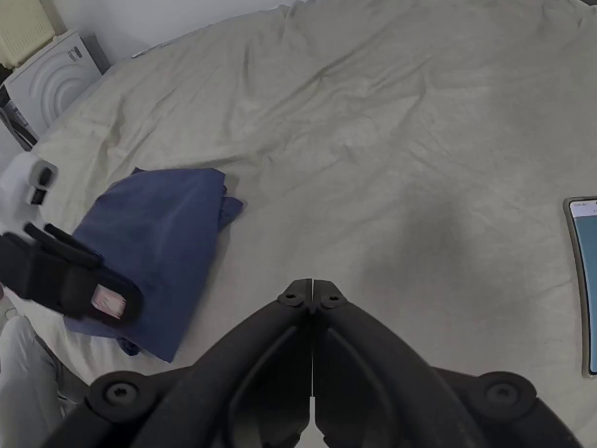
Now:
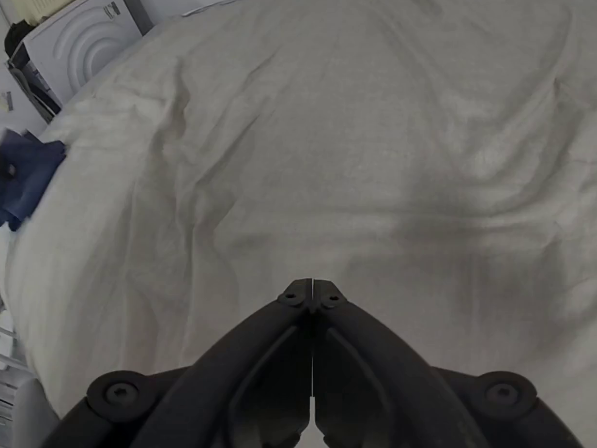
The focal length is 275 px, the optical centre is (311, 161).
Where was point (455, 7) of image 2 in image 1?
[297, 35]
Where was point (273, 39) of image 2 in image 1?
[178, 78]
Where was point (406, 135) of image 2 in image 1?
[213, 125]
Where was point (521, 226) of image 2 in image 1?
[246, 158]
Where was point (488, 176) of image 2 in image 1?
[241, 138]
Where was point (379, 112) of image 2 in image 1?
[207, 116]
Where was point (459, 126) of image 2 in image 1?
[241, 116]
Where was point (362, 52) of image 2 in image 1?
[218, 81]
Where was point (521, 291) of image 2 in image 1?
[235, 187]
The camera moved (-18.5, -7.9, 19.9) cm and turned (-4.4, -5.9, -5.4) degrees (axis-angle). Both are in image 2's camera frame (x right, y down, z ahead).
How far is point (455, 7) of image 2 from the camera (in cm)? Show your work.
In image 1: (297, 35)
Lens distortion: too large to triangulate
Depth ≈ 37.5 cm
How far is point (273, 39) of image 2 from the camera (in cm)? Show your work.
In image 1: (178, 78)
Lens distortion: too large to triangulate
Depth ≈ 44.6 cm
